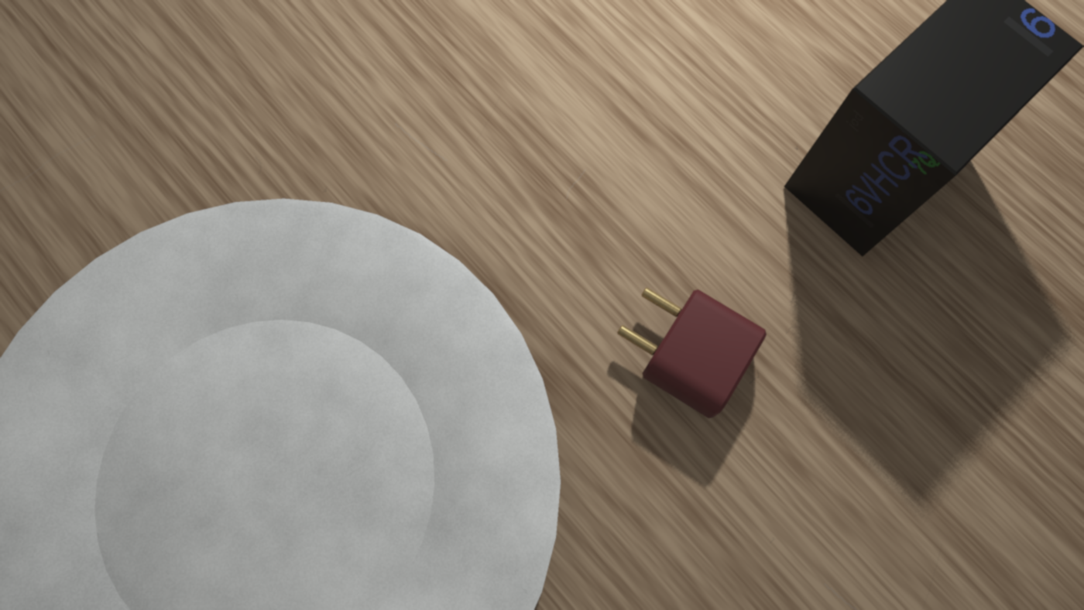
With the box @ (x=927, y=114) as zero, what's the depth of pixel (x=207, y=60) (millimetres)?
98
What is the distance between the camera and the charger @ (x=699, y=351) (millimetres)?
313
Is the separation between pixel (x=100, y=541) and the camera under 200 millimeters?
nope
Where along the depth axis is pixel (x=231, y=417), counting from the camera (millimetres)?
325
